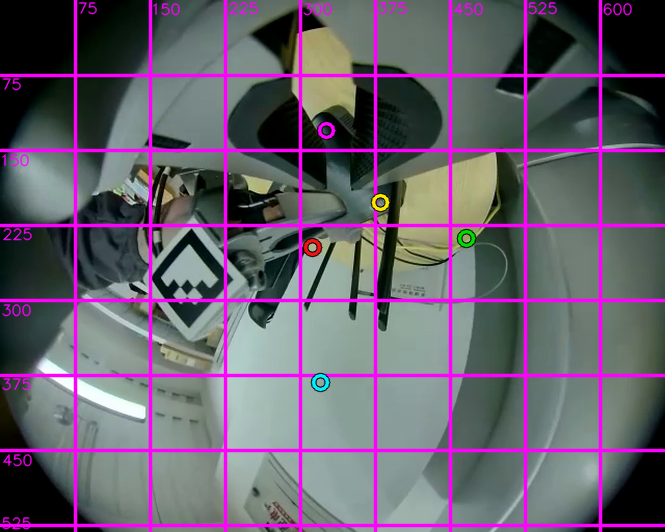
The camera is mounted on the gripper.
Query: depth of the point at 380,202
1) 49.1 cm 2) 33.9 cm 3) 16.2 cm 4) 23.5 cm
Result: 4) 23.5 cm
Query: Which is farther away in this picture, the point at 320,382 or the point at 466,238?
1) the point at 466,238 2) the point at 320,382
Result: 2) the point at 320,382
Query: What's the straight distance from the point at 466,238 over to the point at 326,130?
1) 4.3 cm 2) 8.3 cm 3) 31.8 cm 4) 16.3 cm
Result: 3) 31.8 cm
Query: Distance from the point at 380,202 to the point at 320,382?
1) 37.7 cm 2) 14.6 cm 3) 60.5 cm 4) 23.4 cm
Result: 3) 60.5 cm
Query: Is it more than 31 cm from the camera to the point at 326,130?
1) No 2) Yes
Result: 1) No
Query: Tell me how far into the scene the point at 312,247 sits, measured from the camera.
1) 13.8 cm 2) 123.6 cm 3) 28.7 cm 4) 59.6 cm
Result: 4) 59.6 cm
